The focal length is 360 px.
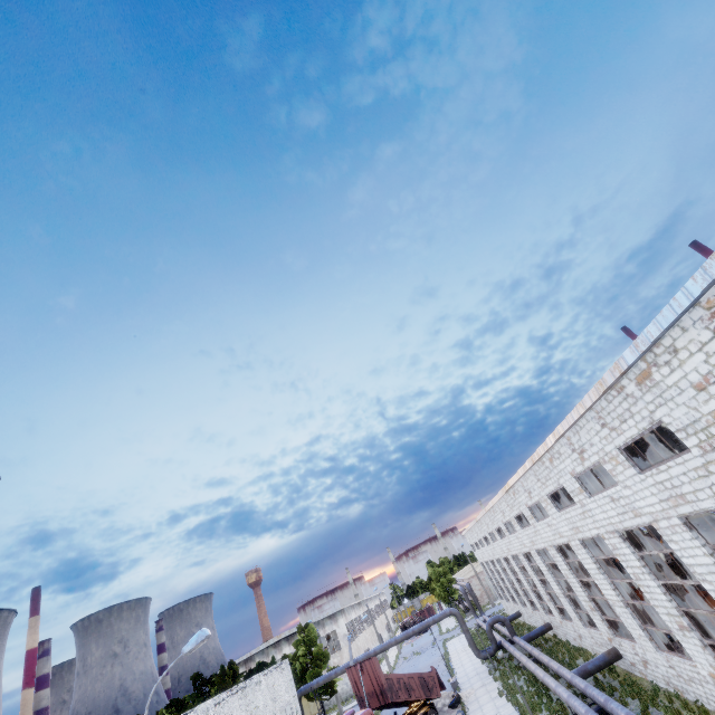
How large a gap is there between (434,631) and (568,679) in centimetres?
5825

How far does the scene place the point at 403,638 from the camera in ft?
112

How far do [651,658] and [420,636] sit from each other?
2638 inches

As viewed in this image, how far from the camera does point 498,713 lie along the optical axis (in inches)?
928

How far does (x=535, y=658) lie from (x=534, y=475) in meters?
18.1

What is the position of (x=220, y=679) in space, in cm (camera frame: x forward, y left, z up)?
(3900, 1493, -3516)

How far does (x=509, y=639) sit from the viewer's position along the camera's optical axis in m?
36.0

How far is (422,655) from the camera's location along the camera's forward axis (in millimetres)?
52750

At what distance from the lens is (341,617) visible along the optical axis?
5397 centimetres

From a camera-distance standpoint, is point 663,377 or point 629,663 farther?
point 629,663

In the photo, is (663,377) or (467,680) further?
(467,680)

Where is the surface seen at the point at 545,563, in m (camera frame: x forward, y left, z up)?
(26.36, -13.88, -15.20)

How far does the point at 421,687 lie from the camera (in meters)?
26.5

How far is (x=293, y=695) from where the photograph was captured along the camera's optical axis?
105 ft

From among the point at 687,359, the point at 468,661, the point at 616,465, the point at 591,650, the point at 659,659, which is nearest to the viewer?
the point at 687,359

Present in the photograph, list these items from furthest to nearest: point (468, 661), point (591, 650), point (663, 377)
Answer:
point (468, 661), point (591, 650), point (663, 377)

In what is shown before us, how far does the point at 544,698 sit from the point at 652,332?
25716 millimetres

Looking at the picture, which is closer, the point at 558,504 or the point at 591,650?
the point at 558,504

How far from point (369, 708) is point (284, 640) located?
37.8 m

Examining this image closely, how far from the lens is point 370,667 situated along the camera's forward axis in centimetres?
2552

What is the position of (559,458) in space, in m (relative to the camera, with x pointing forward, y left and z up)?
(17.38, -9.80, -4.91)

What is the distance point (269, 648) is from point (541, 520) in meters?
50.9

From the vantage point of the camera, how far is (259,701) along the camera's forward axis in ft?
88.0
